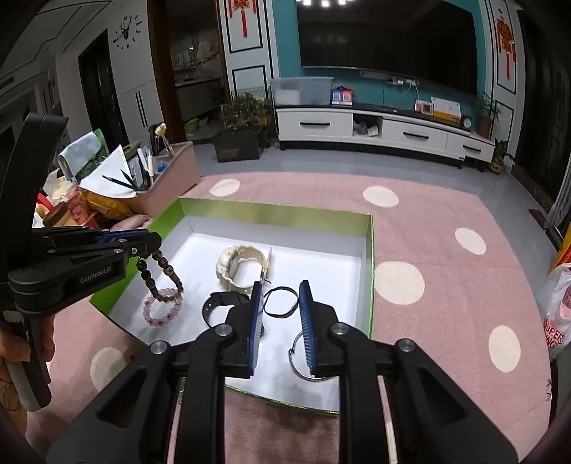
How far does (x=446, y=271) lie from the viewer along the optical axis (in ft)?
0.804

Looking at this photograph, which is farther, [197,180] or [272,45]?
[272,45]

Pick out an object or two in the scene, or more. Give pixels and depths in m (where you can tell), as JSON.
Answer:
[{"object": "thin black band", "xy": [282, 303]}, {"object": "hanging beads", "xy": [161, 271]}, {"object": "plastic bag", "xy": [557, 311]}, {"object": "bangle", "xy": [303, 357]}, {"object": "box", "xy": [369, 271], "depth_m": 0.187}]

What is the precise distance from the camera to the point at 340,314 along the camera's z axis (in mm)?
224

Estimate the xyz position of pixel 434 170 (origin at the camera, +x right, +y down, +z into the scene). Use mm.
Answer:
(1240, -497, 1428)

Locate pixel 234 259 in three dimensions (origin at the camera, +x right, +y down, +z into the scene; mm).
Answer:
(-59, 34, 265)

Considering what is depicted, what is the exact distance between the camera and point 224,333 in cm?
7.3

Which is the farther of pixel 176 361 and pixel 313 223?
pixel 313 223

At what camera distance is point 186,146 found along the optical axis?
437 mm

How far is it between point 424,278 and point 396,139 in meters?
1.649

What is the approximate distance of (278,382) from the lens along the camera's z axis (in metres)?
0.173

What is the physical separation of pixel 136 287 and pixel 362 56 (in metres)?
2.042

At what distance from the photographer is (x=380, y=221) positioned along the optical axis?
13.35 inches

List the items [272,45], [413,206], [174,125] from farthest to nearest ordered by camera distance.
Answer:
1. [174,125]
2. [272,45]
3. [413,206]

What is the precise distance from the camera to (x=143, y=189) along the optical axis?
392mm

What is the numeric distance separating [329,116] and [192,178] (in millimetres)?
1399

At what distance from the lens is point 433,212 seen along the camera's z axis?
1.136 ft

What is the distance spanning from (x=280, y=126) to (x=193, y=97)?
6.563ft
